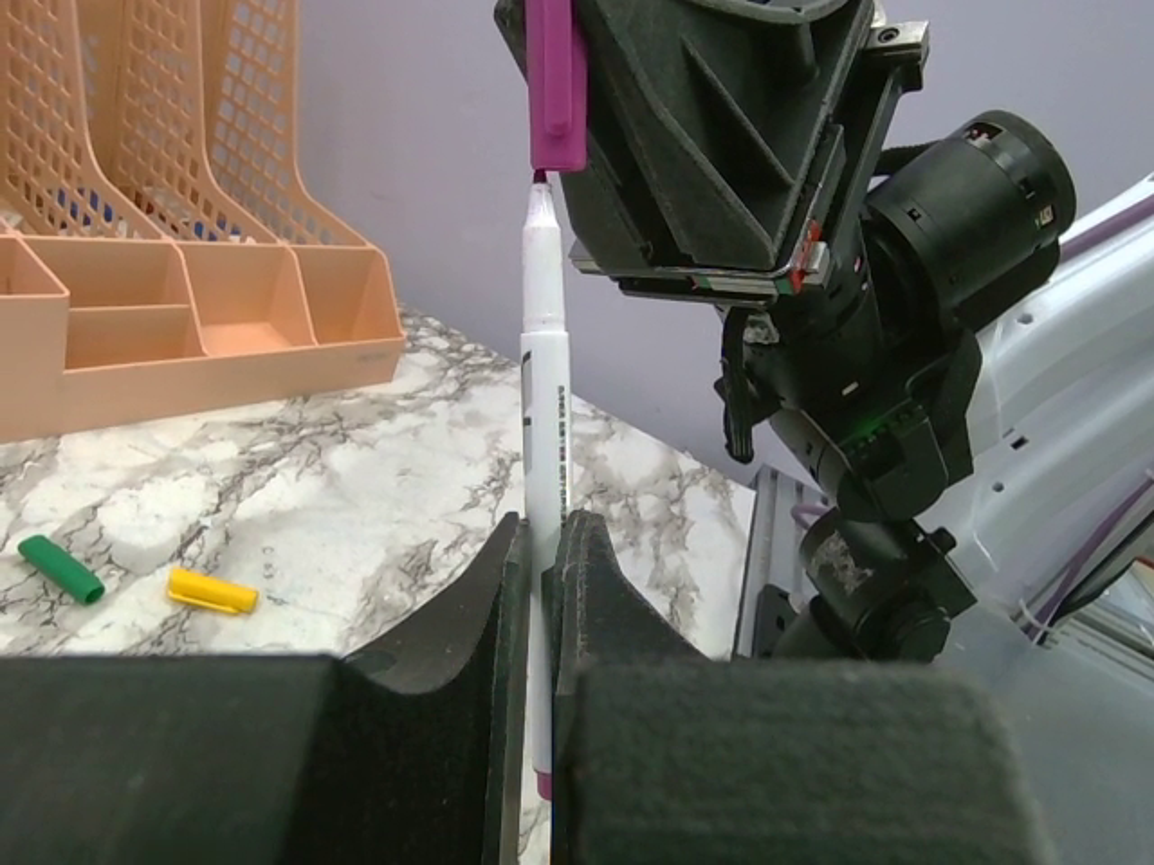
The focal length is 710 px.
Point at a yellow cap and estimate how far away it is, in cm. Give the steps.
Location: (211, 590)
Endpoints: (168, 581), (255, 606)
Apparent span = sqrt((255 - 168)**2 + (606 - 581)**2) = 91 px
Physical span ~ 4.1 cm
Depth = focal length * physical span / apparent span = 710 * 4.1 / 91 = 32.0 cm
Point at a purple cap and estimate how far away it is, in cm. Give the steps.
Location: (554, 83)
Endpoints: (529, 88), (586, 88)
Apparent span = 586 - 529 = 57 px
Physical span ~ 1.1 cm
Depth = focal length * physical span / apparent span = 710 * 1.1 / 57 = 13.7 cm
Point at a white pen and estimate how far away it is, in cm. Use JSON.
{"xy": [545, 397], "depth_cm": 14.0}
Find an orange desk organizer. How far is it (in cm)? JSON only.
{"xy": [161, 271], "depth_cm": 43.9}
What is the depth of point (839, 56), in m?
0.191
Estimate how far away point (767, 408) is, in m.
0.307
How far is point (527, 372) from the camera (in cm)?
14.1
